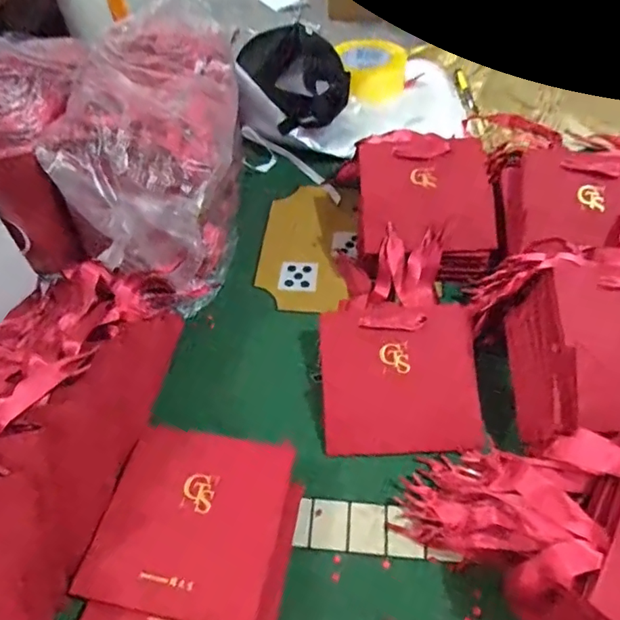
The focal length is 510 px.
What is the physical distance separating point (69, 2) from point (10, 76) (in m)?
0.244

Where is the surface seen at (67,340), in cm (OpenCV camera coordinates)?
(-21.1, 2.7, 44.6)

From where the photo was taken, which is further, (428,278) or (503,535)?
(428,278)

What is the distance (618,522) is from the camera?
321mm

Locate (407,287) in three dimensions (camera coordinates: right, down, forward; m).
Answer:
(0.103, -0.024, 0.540)

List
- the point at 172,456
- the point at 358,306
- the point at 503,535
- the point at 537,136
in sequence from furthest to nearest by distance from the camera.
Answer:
the point at 537,136 > the point at 358,306 > the point at 172,456 > the point at 503,535

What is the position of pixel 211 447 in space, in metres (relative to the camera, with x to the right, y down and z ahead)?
(-0.085, 0.118, 0.439)

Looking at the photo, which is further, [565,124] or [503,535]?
[565,124]

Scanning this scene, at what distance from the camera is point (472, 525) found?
376mm

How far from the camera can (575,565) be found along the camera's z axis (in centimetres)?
31.5

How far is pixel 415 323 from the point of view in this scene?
0.504m

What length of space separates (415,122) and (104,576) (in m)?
0.699

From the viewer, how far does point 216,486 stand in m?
0.418

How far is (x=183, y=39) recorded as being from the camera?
1.894ft

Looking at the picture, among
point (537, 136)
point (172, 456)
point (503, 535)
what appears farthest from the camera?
point (537, 136)

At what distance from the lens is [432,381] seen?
0.483m

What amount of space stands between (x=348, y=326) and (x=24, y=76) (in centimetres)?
39.4

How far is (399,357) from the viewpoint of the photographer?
0.491m

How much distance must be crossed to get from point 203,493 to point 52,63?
0.447 meters

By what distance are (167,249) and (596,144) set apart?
24.55 inches

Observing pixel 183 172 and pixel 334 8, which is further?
pixel 334 8

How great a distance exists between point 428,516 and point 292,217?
15.36 inches

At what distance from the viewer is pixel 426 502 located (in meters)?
0.419
